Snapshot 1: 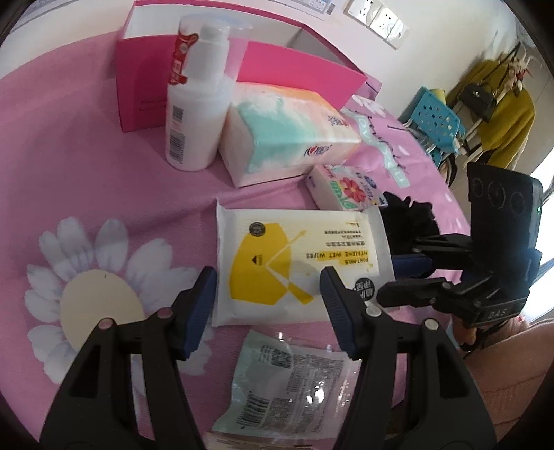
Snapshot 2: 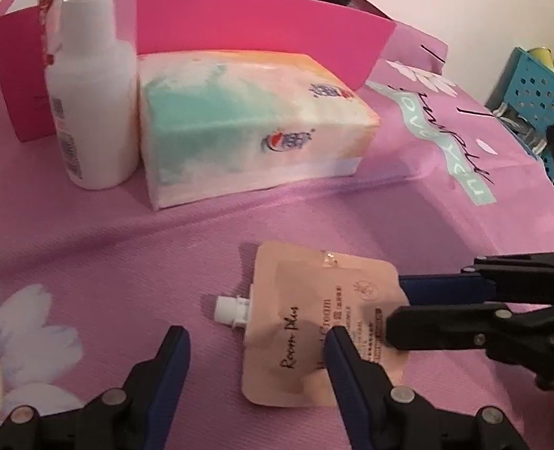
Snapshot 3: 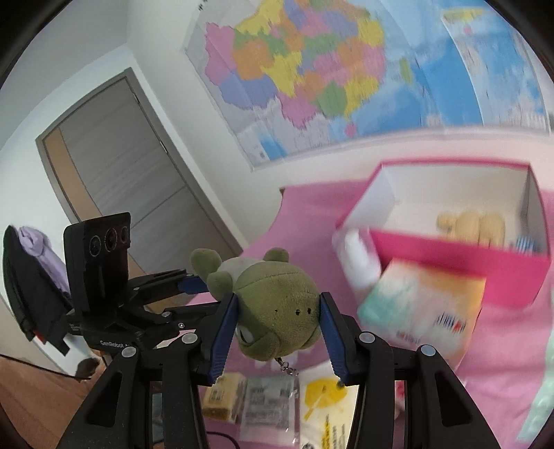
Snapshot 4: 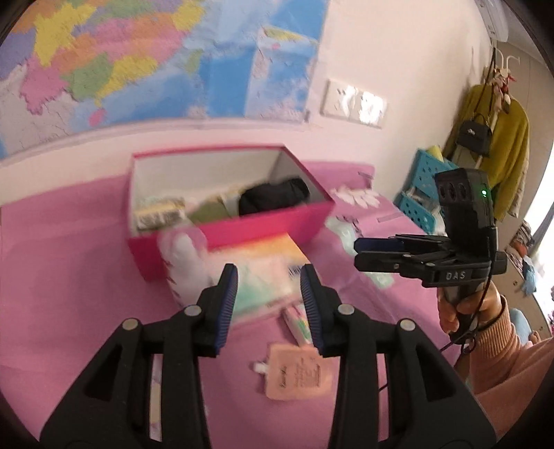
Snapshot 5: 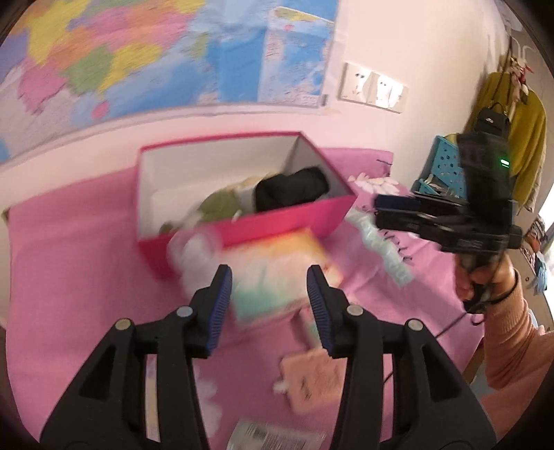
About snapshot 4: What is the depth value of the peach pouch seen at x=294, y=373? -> 180 mm
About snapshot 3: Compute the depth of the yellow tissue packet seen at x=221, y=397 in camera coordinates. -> 218 mm
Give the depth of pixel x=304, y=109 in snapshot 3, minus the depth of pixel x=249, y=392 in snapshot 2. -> 317 mm
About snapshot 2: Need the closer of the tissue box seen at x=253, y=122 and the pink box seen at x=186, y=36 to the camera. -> the tissue box
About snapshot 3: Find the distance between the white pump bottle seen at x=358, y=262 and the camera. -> 221 mm
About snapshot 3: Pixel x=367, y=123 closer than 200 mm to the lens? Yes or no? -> no
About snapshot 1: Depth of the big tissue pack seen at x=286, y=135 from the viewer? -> 136 mm
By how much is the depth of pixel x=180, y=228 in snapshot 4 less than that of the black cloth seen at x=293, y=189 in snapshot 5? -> 61 mm
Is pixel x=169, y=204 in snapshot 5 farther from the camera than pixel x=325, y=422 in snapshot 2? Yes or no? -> yes
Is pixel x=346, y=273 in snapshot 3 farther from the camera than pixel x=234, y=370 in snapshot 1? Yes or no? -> yes
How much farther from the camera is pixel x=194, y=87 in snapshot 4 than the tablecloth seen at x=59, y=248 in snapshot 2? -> 160 mm
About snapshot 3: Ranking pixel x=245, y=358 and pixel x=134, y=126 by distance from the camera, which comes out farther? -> pixel x=134, y=126
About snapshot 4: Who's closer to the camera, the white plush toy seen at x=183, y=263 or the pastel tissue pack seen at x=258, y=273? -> the white plush toy
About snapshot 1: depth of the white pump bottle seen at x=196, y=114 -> 113 mm
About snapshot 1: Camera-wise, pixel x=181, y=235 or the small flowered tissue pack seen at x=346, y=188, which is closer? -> pixel x=181, y=235
